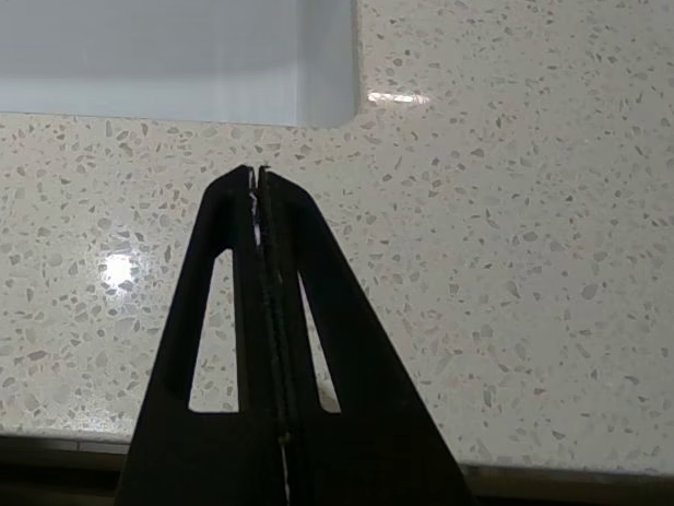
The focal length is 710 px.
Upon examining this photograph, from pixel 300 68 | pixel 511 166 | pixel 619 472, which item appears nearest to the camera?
pixel 619 472

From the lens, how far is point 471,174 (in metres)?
0.231

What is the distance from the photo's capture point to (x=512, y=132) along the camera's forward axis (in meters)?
0.242

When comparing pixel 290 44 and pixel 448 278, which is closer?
pixel 448 278

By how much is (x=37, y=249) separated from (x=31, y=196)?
0.072ft

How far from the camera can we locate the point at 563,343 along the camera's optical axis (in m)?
0.206

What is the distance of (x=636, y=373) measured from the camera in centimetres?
20.5

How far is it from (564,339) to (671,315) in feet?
0.105

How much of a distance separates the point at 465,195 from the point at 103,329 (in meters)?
0.117

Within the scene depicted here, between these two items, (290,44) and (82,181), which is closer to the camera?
(82,181)

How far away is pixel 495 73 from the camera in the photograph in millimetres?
255

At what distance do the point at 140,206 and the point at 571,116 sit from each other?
145mm

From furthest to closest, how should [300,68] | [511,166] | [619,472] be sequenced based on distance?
[300,68] > [511,166] > [619,472]

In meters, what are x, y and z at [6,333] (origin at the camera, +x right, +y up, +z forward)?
(-0.093, -0.023, 0.187)

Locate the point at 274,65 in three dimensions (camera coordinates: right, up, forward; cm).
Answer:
(-3.5, 10.3, 38.3)

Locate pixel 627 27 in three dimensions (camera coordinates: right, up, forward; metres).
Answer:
(0.103, 0.082, 0.274)

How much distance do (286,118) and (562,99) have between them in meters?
0.150

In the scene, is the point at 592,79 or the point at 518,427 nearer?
the point at 518,427

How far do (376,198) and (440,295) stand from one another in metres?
0.037

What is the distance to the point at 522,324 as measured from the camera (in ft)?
0.680

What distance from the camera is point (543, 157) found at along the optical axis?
23.7 centimetres

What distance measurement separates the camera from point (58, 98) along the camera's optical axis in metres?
0.380

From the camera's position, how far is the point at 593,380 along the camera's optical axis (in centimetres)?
20.2
